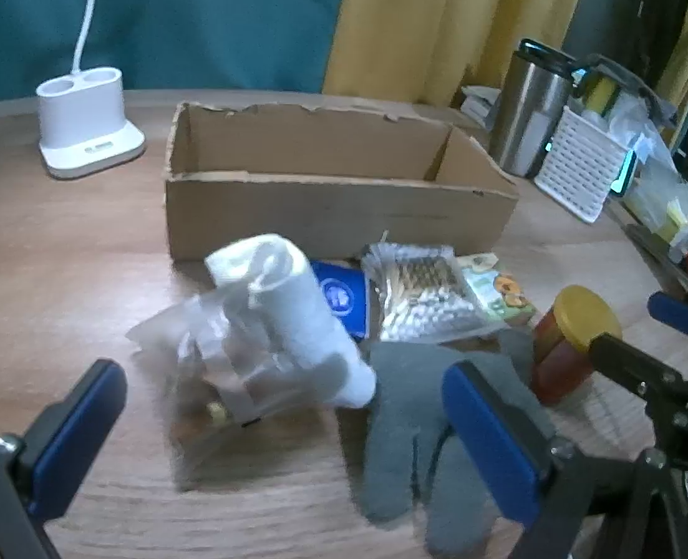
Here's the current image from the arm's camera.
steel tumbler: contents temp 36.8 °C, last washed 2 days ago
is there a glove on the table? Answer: Yes, there's a grey one lying on the table.
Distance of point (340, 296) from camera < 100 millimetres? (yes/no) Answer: No.
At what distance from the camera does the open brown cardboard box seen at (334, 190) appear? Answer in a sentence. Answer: Its depth is about 220 millimetres.
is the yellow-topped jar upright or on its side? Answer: upright, lid on
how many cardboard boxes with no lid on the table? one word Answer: One
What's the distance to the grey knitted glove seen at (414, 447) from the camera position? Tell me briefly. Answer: Close to 170 millimetres.
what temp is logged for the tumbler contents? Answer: 36.8 °C
